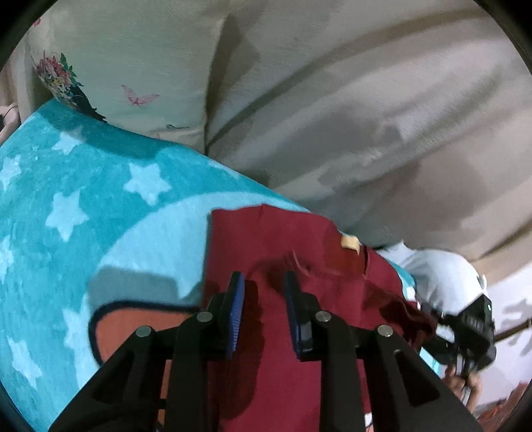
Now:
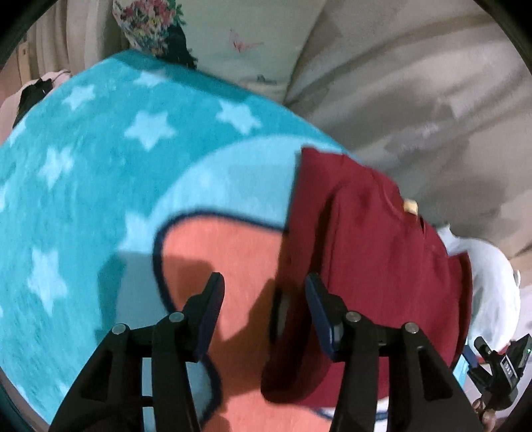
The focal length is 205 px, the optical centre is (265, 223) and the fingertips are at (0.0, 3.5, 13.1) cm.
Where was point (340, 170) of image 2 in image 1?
[259, 224]
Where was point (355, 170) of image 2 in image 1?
[279, 218]
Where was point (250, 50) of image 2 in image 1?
[149, 103]
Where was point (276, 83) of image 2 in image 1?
[189, 128]
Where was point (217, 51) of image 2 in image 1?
[118, 107]
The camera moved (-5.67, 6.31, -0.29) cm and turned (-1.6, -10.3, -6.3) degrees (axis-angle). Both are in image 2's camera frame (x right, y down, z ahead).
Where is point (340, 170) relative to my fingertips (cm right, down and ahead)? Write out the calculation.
In image 1: (259, 224)
Lens distortion: too large to triangulate
Estimated depth ~ 21.3 cm
Right of the camera ~ 8.4 cm
Down from the camera ~ -6.0 cm
Offset = (right, down, depth) - fingertips = (8.4, -6.0, 21.3) - (0.0, 3.5, 13.1) = (8.4, -9.5, 8.2) cm
Between the fingers? no
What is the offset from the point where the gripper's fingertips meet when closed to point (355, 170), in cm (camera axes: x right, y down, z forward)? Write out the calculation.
In image 1: (279, 218)
Lens distortion: too large to triangulate
Estimated depth ~ 22.8 cm
Right of the camera ~ 11.1 cm
Down from the camera ~ -6.5 cm
Offset = (right, down, depth) - fingertips = (11.1, -6.5, 22.8) - (0.0, 3.5, 13.1) = (11.1, -10.0, 9.7) cm
Between the fingers? no
